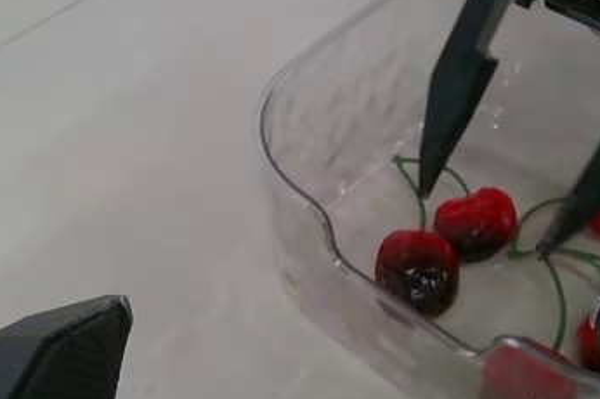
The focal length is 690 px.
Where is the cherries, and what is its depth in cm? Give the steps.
Pixel: (476, 219)
Endpoints: (445, 237), (515, 212)
Size in pixels = √((515 − 445)² + (237 − 212)²) = 74 px
True size ≈ 2.8 cm
Distance = focal length × true size ÷ size in pixels = 690 × 2.8 ÷ 74 = 26.1 cm
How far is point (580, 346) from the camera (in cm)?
22.6
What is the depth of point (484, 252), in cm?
25.3
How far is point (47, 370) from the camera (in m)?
0.071
